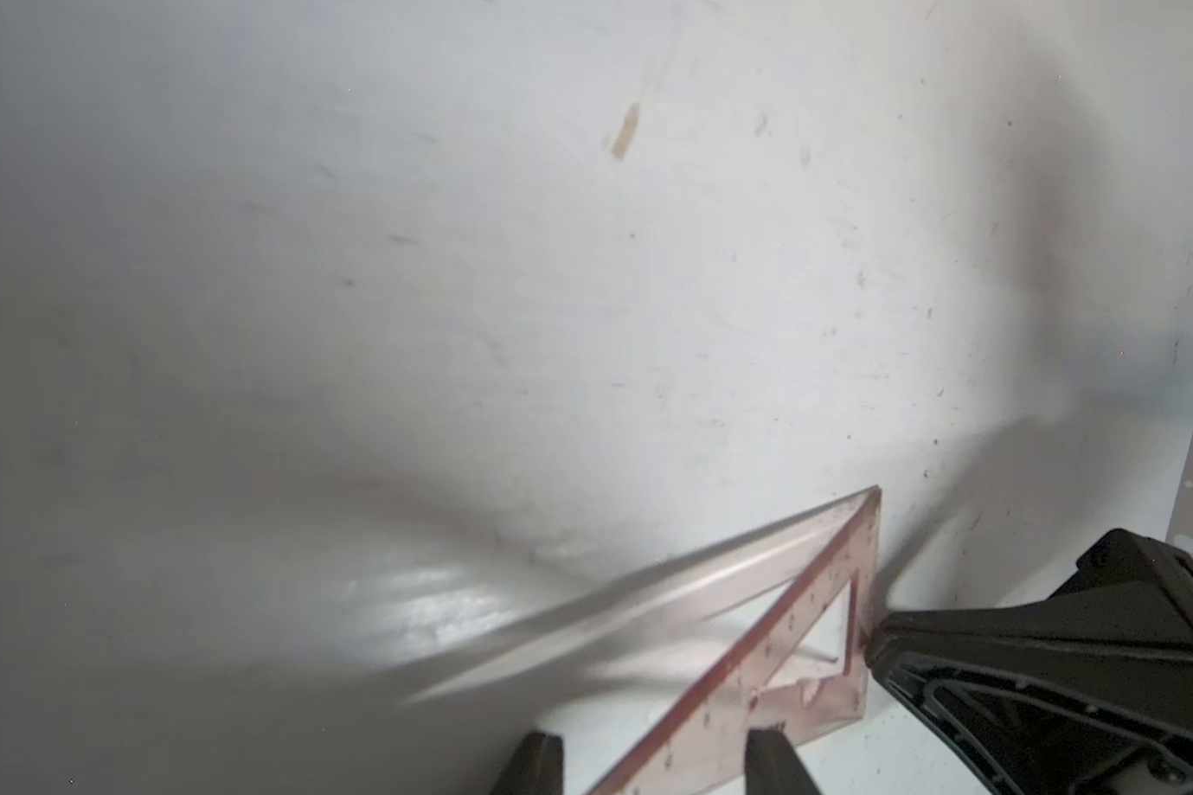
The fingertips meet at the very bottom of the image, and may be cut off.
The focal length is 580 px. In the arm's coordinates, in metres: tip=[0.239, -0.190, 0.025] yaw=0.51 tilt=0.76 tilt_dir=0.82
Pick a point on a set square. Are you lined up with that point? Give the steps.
Set square: at (790, 699)
Where the gripper would land if lowered straight down: (605, 706)
Gap right in the picture ≈ 0.055 m
Gap up in the picture ≈ -0.026 m
Picture right, in the arm's axes = (cos(yaw), sin(yaw)) = (cos(0.51), sin(0.51)) = (0.873, 0.488)
Picture up, in the arm's axes = (-sin(yaw), cos(yaw)) = (-0.488, 0.873)
Move = gap right × picture right + gap up × picture up = 0.055 × (0.873, 0.488) + (-0.026) × (-0.488, 0.873) = (0.061, 0.004) m
New position = tip + move = (0.239, -0.190) + (0.061, 0.004) = (0.300, -0.186) m
Distance to move = √(0.061² + 0.004²) = 0.061 m
Lined up (within 0.02 m)? 0.061 ≥ 0.02, so no
